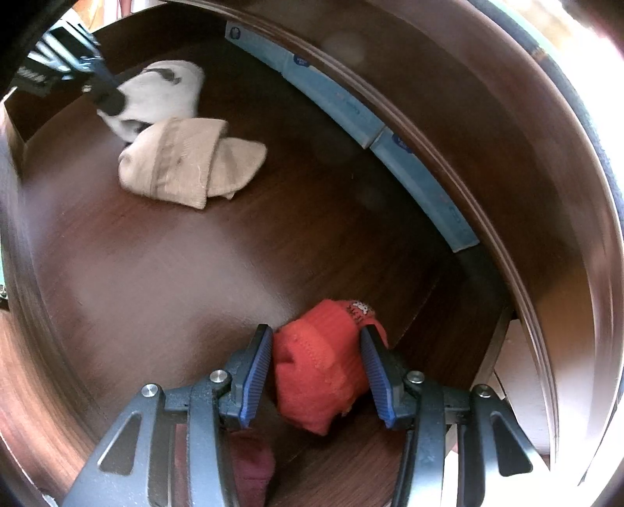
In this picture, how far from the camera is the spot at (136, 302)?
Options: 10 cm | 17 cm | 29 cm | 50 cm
10 cm
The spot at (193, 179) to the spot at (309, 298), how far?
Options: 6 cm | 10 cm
10 cm
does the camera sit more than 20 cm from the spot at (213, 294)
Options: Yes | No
No
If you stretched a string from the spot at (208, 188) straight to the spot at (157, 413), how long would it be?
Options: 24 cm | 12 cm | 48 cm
12 cm
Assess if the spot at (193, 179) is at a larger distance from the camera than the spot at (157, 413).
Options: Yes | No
Yes
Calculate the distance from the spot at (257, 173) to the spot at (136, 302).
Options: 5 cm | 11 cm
11 cm
